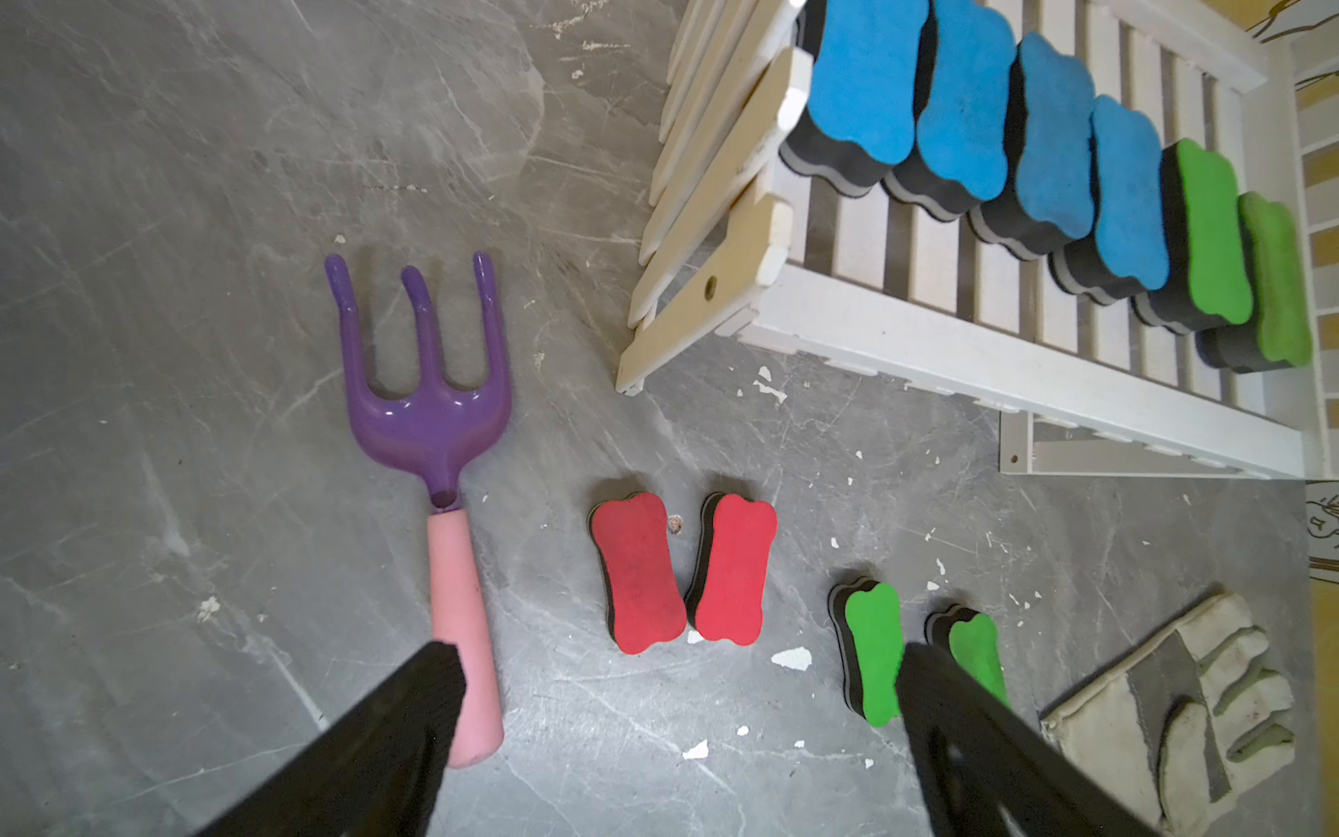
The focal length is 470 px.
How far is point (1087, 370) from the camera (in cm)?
17.0
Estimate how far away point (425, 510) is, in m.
0.23
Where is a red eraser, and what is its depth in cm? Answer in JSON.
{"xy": [630, 524], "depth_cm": 23.6}
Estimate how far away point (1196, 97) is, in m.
0.24
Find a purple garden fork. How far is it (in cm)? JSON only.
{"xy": [429, 431], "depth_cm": 22.4}
